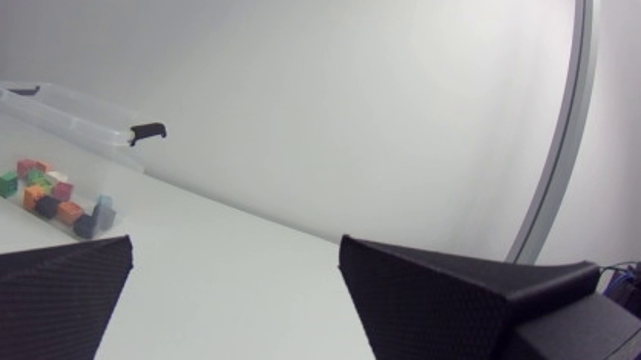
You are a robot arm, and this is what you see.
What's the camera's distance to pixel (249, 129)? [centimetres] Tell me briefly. In camera coordinates, pixel (249, 129) has a depth of 78.0 centimetres.
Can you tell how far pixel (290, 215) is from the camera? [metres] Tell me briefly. Looking through the camera, pixel (290, 215) is about 0.834 metres away.
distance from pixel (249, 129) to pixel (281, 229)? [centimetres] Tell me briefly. The actual distance between pixel (249, 129) and pixel (281, 229) is close to 24.0 centimetres.
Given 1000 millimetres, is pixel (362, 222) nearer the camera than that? Yes
